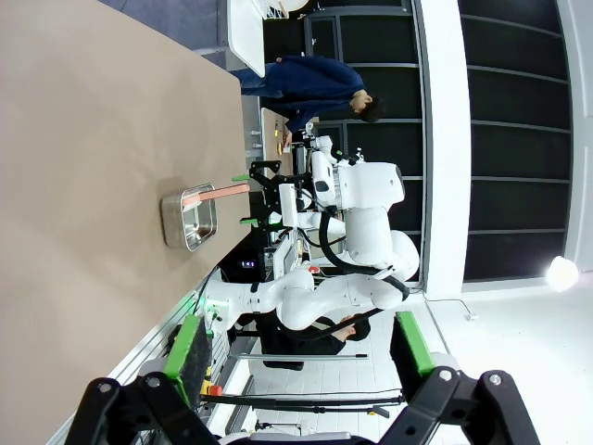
Input: What is the true 3D distance from point (286,153) to the table at (92,139)? A rough figure will do.
Output: 2.4 meters
Input: Using depth, how far is point (222,128) from point (270,389)? A rough figure will do.
Output: 2.5 meters
Input: Is point (303,46) at a shallower depth than the table at (92,139)?
Output: no
Input: Give me the range from the camera to point (147,260). A rough figure will do.
Output: 0.6 meters
